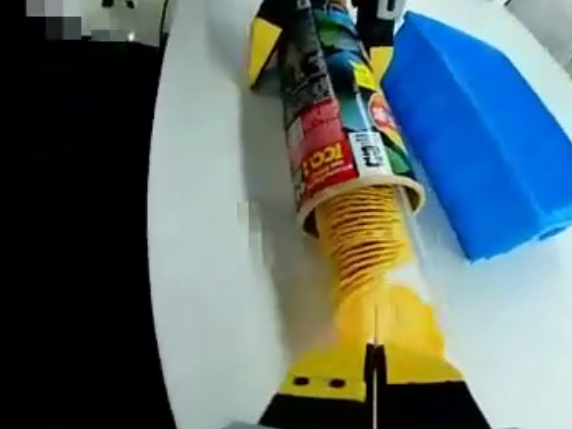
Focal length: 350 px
Report the depth value at the point at [292, 383].
1. 85 mm 2. 53 mm

1.

When you look at this picture and think about how far things are from the camera, which would you say is nearer, the point at [264, 381] or the point at [292, 111]?
1. the point at [292, 111] 2. the point at [264, 381]

2.

Is the can located at [325, 90] in front of the point at [373, 184], as seen from the camera?
1. No 2. Yes

1.

Tell me by how much the point at [214, 20] is farther from the camera than the point at [538, 361].
1. 154 mm 2. 79 mm

2.

Check: the blue box located at [491, 139] nearer than 160 mm to camera?
1. No 2. Yes

1.

Is the point at [159, 173] nearer than 440 mm to the camera or not?
1. No 2. Yes

2.

